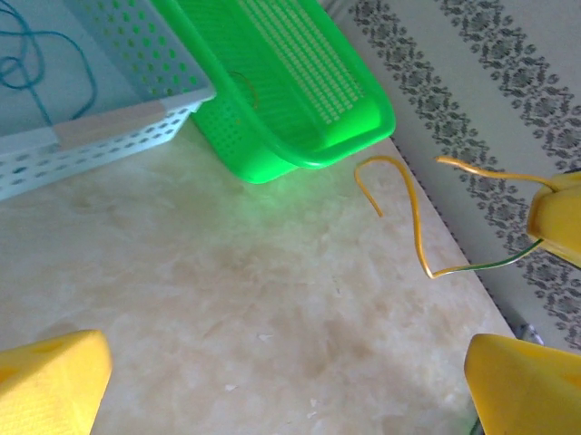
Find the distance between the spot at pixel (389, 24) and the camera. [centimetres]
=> Estimated at 69.2 centimetres.
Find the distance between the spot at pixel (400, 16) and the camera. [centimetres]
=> Estimated at 67.6 centimetres.
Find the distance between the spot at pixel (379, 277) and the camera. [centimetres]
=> Estimated at 44.7 centimetres.
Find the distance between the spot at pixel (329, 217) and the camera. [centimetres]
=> Estimated at 44.7 centimetres.
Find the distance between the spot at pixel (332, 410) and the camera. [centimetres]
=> Estimated at 32.0 centimetres.
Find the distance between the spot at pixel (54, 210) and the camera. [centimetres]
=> Estimated at 26.2 centimetres.
